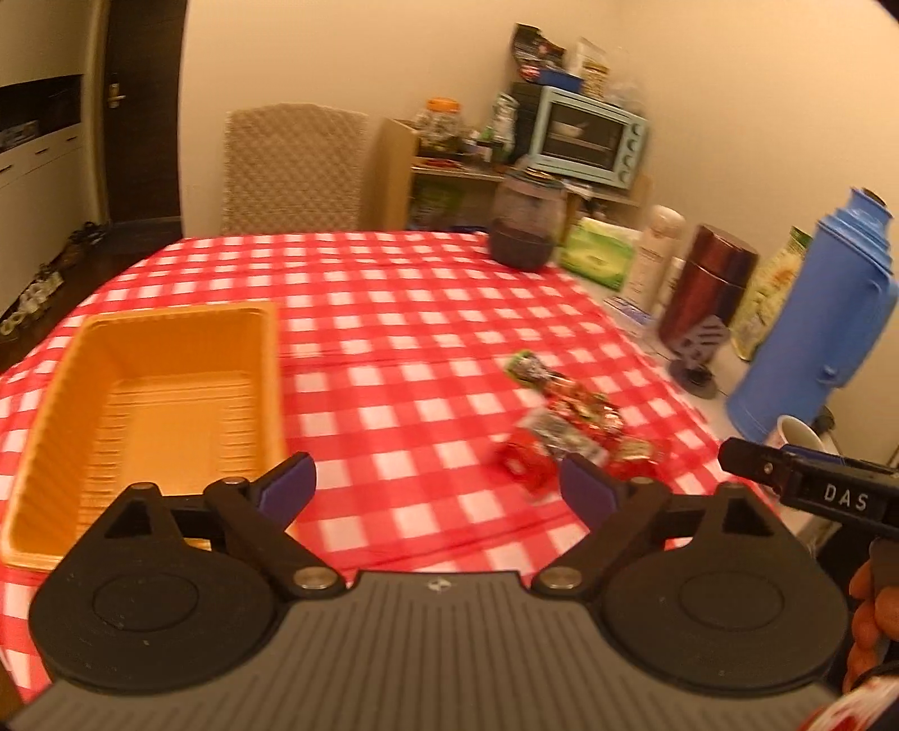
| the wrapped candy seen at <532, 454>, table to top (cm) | 2.3 |
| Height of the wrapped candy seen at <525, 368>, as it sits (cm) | 1.9 |
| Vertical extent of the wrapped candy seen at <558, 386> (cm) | 2.3 |
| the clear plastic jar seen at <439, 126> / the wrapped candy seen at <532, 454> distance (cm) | 119.5 |
